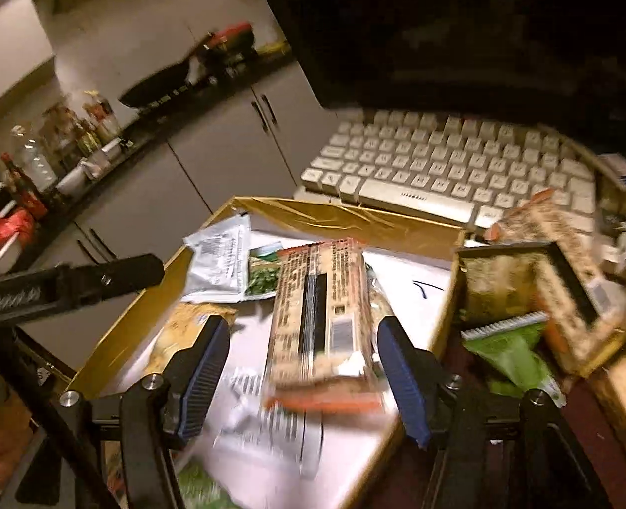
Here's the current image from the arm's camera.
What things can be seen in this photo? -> Snack packets, boxes, a keyboard, a dark screen, a pan, bottles and cabinets
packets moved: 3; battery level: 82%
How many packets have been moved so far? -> 3 packets
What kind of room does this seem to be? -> It looks like a kitchen area, with cabinets and a dark countertop in the background.
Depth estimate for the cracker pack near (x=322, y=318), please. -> 172 millimetres.
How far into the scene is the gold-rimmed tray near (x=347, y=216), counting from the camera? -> 233 millimetres.
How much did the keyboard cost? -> I can't tell the keyboard's price from a photo.
